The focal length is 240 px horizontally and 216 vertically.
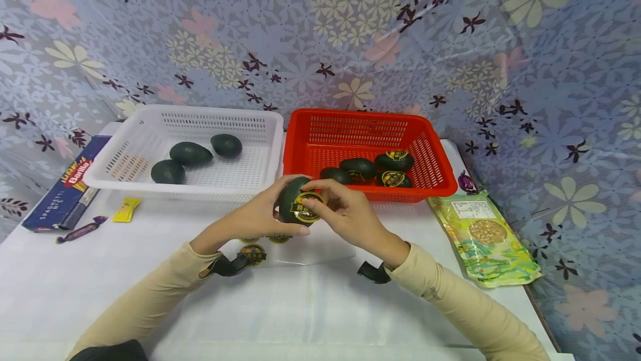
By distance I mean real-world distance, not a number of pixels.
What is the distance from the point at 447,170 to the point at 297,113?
0.365 m

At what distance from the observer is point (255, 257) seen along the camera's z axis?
0.464 meters

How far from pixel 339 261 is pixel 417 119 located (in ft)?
1.406

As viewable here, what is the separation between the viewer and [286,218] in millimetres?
371

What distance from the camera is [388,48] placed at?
1.613 ft

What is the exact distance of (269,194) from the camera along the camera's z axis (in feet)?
1.197

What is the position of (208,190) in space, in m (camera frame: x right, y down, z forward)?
(-0.236, 0.027, 0.546)

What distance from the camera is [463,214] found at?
515 millimetres

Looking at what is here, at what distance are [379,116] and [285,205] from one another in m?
0.404

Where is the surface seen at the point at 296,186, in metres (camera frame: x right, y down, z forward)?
(-0.026, 0.012, 0.377)

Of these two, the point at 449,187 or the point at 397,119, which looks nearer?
the point at 449,187

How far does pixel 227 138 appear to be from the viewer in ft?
1.905

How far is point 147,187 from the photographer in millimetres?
535

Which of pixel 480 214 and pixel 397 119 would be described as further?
pixel 397 119

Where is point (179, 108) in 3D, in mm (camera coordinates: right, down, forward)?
(-333, -197, 604)

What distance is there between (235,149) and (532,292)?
28.26 inches

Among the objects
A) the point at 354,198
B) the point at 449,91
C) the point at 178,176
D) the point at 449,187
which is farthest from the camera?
the point at 449,91

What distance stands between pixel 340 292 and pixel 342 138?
18.65 inches

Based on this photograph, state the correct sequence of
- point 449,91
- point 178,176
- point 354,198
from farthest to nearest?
point 449,91
point 178,176
point 354,198

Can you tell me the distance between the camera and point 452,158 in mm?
685

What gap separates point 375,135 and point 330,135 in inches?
5.38

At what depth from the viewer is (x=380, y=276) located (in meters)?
0.369
